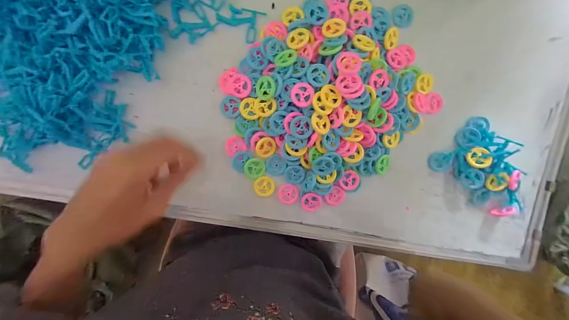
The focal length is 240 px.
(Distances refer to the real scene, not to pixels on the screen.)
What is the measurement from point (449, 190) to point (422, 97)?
15.1cm

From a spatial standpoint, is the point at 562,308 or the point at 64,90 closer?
the point at 64,90

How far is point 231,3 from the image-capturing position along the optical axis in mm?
314

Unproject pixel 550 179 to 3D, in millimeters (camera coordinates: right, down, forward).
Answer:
(423, 31, 382)

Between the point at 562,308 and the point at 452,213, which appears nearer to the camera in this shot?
the point at 452,213

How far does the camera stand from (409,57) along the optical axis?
13.40 inches

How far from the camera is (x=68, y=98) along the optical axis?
0.914 feet

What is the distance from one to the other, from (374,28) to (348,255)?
475mm

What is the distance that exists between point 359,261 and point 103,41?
830 mm

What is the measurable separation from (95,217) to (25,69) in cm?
21.7

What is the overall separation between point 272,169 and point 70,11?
28.7 cm

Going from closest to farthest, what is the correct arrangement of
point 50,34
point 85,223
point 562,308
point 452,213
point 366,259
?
point 85,223 < point 50,34 < point 452,213 < point 366,259 < point 562,308

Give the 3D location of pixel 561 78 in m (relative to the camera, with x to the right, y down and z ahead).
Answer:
(0.431, -0.126, 0.373)

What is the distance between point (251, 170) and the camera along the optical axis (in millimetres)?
336

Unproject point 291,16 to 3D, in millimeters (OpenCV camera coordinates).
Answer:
(9, -191, 320)

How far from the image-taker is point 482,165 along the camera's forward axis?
34.1cm

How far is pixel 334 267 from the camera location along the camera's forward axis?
0.468 meters

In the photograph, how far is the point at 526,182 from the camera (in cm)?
39.3

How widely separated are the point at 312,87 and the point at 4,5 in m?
0.348

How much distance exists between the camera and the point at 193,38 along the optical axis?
314mm

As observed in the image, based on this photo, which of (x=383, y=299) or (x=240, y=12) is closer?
(x=240, y=12)

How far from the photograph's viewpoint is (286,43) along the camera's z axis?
1.027ft

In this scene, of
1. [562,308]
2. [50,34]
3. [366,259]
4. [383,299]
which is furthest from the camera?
[562,308]
